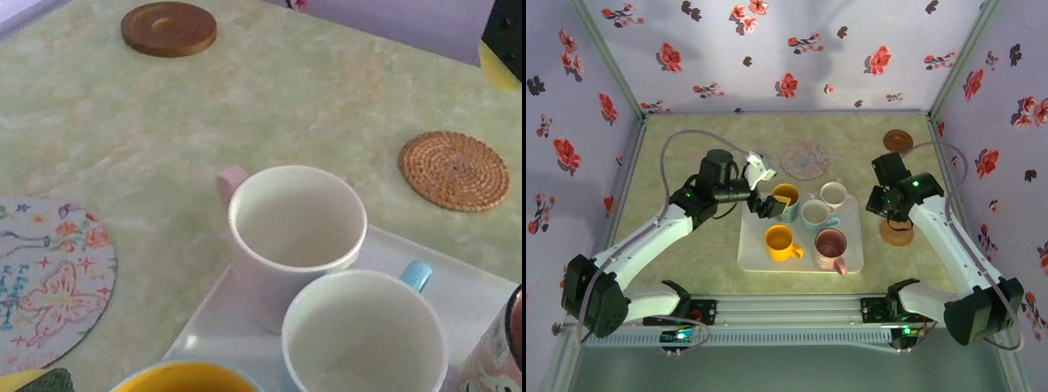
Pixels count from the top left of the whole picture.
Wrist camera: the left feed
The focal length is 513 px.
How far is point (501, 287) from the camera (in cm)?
39.9
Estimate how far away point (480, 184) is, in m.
0.48
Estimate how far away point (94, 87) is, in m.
0.53
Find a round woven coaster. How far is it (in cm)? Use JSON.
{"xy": [453, 168], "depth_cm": 49.4}
